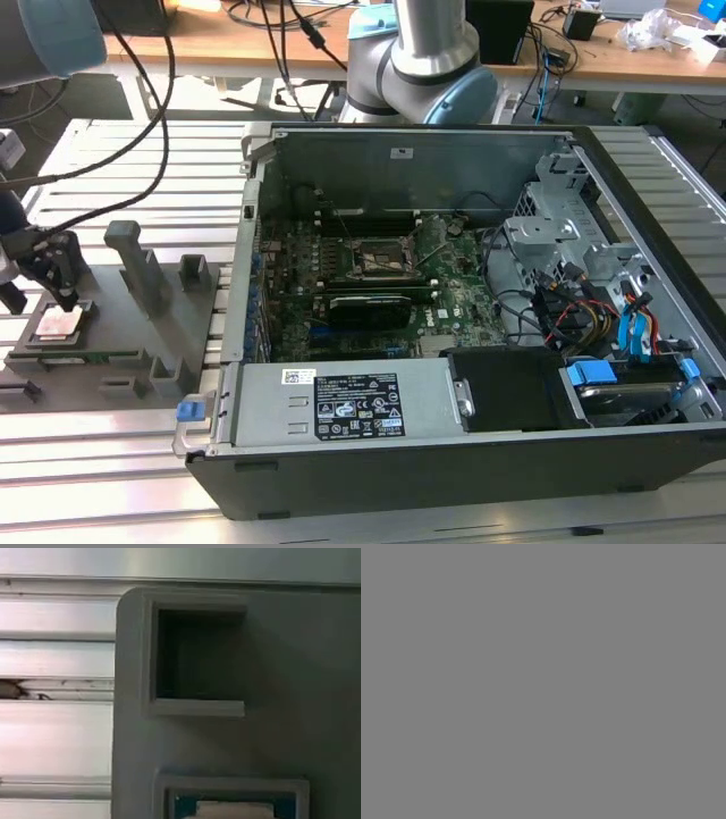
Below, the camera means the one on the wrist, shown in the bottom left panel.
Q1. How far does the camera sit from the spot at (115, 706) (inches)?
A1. 7.9 in

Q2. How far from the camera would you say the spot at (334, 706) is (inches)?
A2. 7.7 in

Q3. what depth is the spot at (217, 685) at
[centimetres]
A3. 19.7 cm

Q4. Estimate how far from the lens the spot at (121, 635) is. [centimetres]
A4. 20.1 cm

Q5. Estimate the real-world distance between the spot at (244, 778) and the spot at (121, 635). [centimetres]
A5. 7.2 cm

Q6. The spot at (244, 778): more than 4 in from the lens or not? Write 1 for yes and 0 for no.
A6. 1

